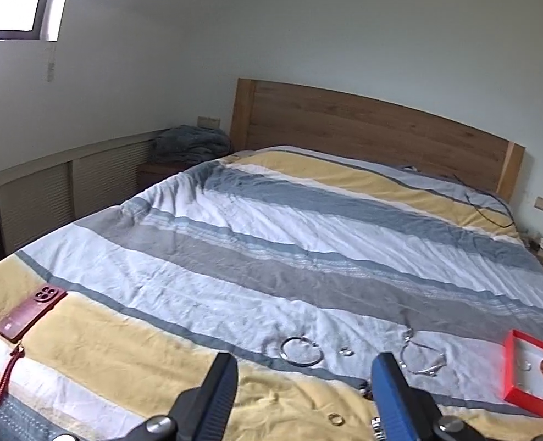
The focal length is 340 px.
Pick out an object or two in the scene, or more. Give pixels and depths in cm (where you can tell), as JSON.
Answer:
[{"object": "silver chain", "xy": [423, 361]}, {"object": "small ring", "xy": [346, 351]}, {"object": "gold ring", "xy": [336, 418]}, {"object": "red tray", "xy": [512, 358], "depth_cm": 48.2}, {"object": "watch", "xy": [380, 437]}, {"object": "silver bangle", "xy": [300, 351]}]

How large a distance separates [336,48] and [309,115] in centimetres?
47.3

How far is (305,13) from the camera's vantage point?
1.870 meters

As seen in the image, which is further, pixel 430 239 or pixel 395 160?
pixel 395 160

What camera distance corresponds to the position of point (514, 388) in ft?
1.350

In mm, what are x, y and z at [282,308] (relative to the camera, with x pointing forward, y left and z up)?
(630, -19, -169)

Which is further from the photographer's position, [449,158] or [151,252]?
[449,158]

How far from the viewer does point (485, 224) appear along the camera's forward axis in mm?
1453

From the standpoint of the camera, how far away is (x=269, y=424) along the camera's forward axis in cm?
38.0

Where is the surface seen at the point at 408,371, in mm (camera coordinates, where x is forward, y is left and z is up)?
(496, -230, -252)

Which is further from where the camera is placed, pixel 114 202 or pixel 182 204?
pixel 114 202

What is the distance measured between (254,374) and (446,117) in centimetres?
195.6

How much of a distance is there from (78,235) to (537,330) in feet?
3.912

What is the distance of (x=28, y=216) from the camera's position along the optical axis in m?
1.236

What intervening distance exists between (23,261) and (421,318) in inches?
35.18

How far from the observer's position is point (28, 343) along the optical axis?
42.2cm

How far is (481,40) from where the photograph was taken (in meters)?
1.617

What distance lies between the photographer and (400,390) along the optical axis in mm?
80
